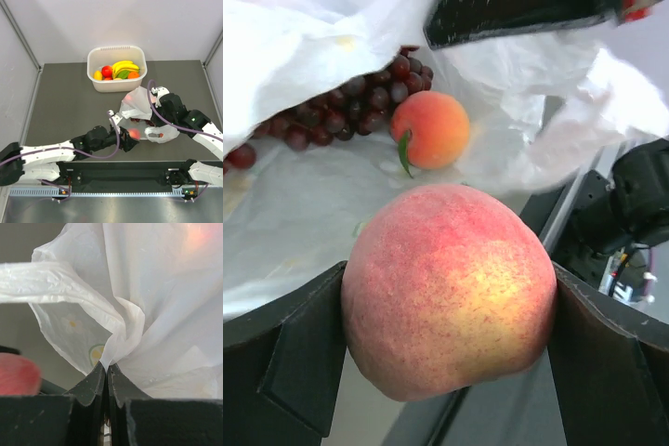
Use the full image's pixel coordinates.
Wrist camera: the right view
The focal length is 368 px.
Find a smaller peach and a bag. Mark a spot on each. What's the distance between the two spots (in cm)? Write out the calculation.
Smaller peach: at (430, 128), depth ≈ 33.5 cm
Bag: at (272, 213), depth ≈ 30.3 cm
Offset in the image plane ≈ 15.2 cm
Depth offset = 33.5 - 30.3 = 3.2 cm
Total distance = √(offset in the image plane² + depth offset²) = √(15.2² + 3.2²) = 15.5 cm
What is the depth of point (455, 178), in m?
0.37
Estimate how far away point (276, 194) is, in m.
0.31
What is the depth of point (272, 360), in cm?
7.9
